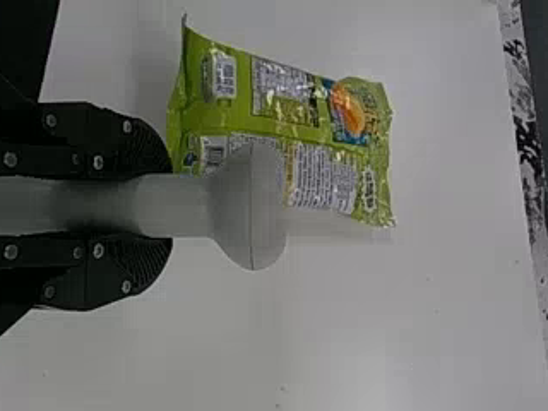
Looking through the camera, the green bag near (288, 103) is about thirty-three centimetres away.
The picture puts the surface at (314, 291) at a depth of thirty-six centimetres.
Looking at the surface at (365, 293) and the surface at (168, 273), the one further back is the surface at (365, 293).
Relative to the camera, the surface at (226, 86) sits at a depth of thirty centimetres.
